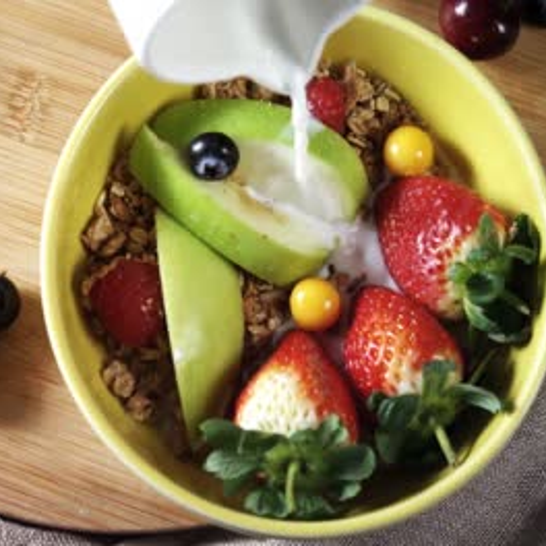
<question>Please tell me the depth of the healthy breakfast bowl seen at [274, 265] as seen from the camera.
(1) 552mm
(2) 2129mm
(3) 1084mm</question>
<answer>(1) 552mm</answer>
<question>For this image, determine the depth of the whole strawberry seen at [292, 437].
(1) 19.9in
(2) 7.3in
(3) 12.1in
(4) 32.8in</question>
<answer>(1) 19.9in</answer>
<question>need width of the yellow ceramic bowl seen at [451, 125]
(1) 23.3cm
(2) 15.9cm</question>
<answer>(2) 15.9cm</answer>
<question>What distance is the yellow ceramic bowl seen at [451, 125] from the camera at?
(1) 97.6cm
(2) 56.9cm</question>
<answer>(2) 56.9cm</answer>
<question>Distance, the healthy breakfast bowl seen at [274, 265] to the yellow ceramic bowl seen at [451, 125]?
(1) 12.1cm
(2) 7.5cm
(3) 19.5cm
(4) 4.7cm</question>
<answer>(2) 7.5cm</answer>
